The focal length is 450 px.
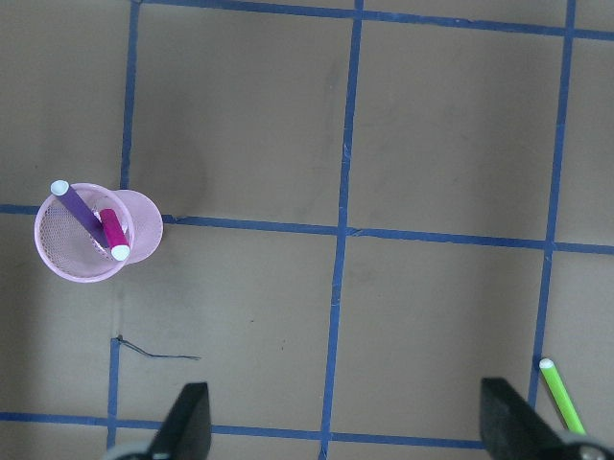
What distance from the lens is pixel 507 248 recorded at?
508 mm

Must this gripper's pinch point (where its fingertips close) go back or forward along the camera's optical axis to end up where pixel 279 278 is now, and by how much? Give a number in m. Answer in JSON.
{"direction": "forward", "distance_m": 0.346}

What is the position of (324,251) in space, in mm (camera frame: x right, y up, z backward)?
(18, -24, -505)

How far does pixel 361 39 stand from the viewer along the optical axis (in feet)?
1.611

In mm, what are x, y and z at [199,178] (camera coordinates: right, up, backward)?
(-122, 57, -498)

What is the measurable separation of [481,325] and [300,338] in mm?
208

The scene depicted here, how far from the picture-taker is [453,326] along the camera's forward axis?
20.19 inches

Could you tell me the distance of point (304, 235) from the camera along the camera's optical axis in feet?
1.652

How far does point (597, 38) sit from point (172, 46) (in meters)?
0.472

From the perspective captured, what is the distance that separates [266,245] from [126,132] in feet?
0.652

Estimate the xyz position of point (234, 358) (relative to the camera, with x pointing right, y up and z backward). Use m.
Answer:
(-0.085, -0.148, -0.511)

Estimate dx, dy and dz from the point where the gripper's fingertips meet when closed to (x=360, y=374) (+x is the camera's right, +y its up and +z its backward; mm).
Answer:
(47, -109, -355)

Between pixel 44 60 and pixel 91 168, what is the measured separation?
127 mm

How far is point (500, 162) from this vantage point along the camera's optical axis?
502mm

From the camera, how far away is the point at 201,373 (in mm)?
512

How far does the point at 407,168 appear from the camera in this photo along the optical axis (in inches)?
19.72

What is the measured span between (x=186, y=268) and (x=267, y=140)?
0.170 meters

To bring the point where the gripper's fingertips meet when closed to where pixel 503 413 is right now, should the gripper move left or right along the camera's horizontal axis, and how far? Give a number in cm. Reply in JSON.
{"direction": "right", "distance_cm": 4.4}

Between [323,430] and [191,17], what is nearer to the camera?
[191,17]

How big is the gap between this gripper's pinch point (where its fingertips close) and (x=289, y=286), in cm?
34.8

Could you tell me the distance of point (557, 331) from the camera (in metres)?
0.515

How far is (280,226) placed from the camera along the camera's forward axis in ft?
1.649

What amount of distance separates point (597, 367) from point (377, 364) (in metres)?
0.258
